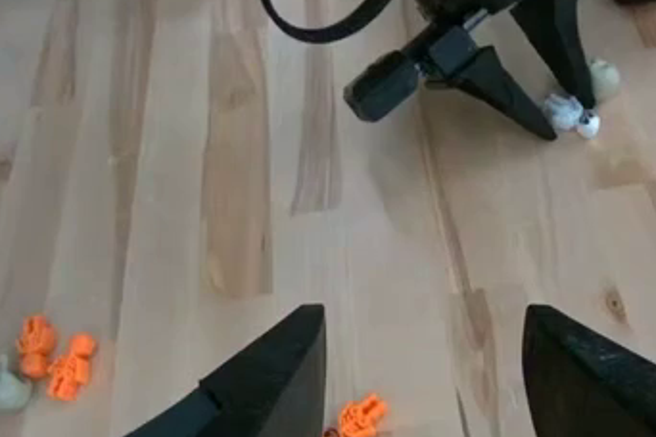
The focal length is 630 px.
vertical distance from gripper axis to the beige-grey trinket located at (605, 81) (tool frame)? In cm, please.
1.3 centimetres up

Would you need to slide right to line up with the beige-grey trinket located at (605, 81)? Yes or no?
Yes

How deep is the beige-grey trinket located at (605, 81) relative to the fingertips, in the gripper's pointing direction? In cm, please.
27.3 centimetres

